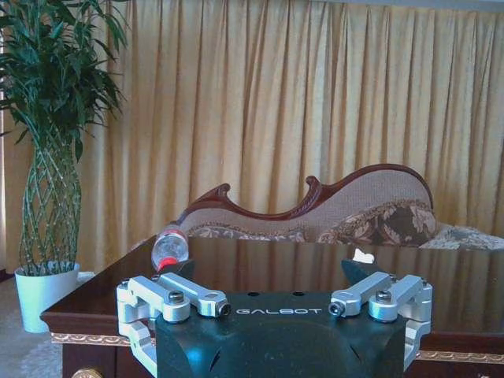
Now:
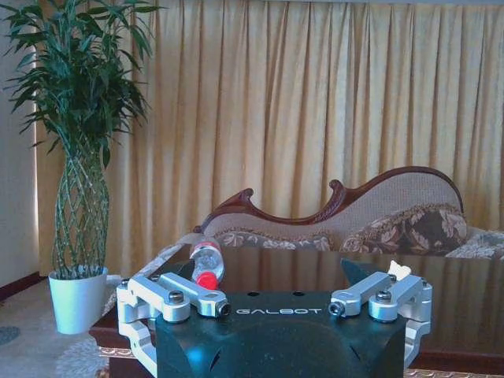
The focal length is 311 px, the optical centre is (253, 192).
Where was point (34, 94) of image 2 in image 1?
[1, 81]
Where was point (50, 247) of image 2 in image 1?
[17, 242]
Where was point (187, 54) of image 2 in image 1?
[164, 47]
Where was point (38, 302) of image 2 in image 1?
[5, 300]
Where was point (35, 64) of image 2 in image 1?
[2, 50]
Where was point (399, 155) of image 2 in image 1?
[374, 153]
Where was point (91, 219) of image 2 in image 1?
[62, 213]
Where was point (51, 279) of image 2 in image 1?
[18, 276]
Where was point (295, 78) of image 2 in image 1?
[274, 74]
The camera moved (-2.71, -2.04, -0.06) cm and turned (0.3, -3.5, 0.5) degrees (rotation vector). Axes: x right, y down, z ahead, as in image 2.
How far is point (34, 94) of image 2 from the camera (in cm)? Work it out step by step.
In image 1: (1, 81)
Lens distortion: small
Corrected for the turn = (1, 81) rotated by (-0.3, 3.5, -0.5) degrees = (31, 90)
Parallax in y = 90 - 94 = -4 px, too small to triangulate
Estimated depth ≈ 182.6 cm
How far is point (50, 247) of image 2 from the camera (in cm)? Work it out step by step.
In image 1: (17, 242)
Lens distortion: small
Corrected for the turn = (17, 242) rotated by (-0.3, 3.5, -0.5) degrees = (46, 243)
Parallax in x = 46 - 50 = -4 px, too small to triangulate
Estimated depth ≈ 254.8 cm
